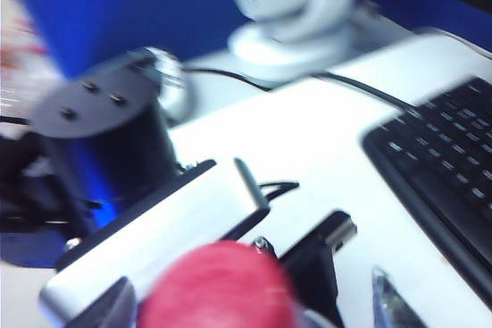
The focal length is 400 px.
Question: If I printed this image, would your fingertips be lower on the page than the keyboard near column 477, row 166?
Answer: Yes.

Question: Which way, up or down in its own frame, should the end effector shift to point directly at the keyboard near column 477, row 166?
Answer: Move down.

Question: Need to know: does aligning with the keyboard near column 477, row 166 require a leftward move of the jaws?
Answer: no

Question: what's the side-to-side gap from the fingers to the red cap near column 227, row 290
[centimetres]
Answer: 0.4 cm to the left, roughly.

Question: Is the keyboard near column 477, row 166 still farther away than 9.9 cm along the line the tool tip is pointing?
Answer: yes

